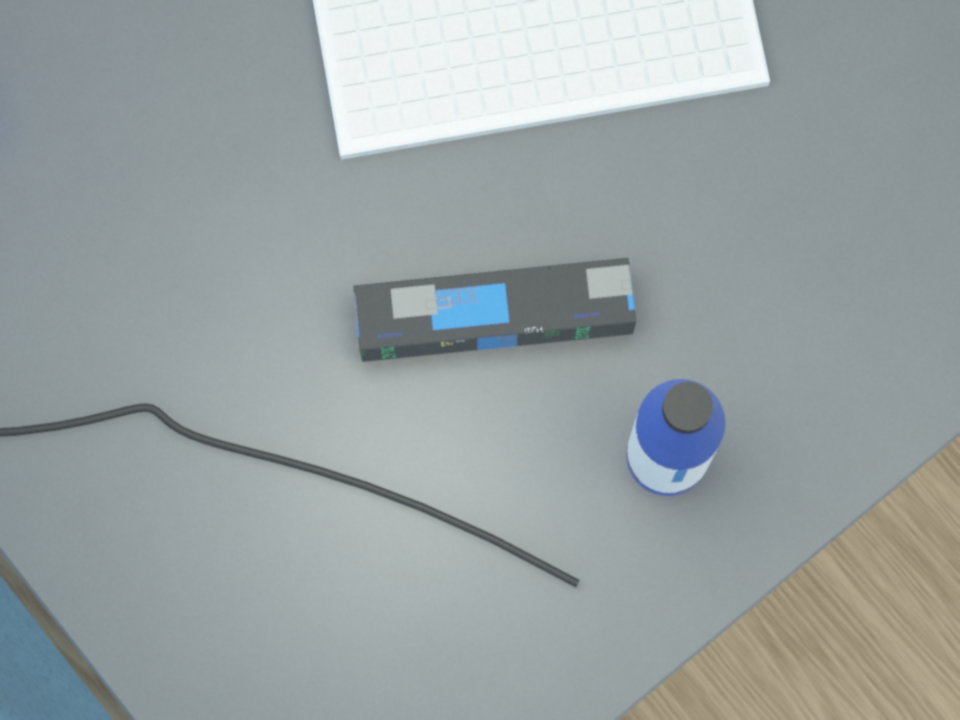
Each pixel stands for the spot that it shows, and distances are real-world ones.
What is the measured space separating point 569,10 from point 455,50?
84 mm

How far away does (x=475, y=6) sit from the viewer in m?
1.705

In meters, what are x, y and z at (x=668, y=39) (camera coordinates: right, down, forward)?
(0.130, -0.222, 1.701)

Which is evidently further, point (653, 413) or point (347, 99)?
point (347, 99)

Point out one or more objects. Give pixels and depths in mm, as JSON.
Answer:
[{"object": "box", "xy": [494, 309], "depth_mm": 1637}]

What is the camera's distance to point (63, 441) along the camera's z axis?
1659 mm

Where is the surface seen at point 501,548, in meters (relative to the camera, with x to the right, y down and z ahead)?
(0.014, 0.126, 1.640)

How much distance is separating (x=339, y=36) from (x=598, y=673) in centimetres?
47.2

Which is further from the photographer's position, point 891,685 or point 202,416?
point 891,685

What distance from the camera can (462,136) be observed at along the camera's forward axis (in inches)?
66.75

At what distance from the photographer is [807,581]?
101.80 inches

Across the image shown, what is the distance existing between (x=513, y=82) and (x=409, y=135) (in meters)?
0.081

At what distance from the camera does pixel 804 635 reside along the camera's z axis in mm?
2574

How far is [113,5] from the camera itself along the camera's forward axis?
67.85 inches

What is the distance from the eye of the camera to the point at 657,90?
1695 mm

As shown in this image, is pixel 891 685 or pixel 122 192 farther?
pixel 891 685

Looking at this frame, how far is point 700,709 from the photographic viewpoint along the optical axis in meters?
2.558

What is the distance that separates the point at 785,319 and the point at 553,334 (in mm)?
162
